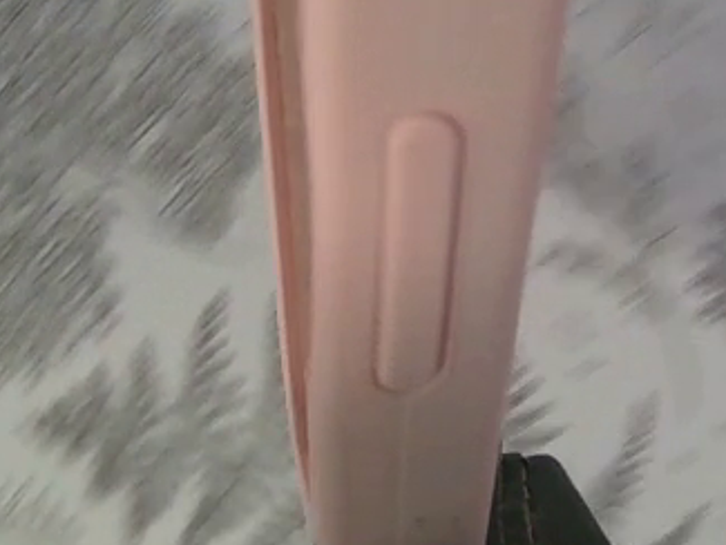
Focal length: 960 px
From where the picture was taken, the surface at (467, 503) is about 2.5 in away.
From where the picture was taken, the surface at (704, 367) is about 8.7 in away.
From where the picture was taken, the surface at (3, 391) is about 9.4 in away.
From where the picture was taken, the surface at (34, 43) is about 9.3 in away.
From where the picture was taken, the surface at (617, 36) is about 8.8 in away.
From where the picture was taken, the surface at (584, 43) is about 8.8 in away.
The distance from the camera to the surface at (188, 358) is 9.2 in.
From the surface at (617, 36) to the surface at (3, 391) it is 6.7 in.
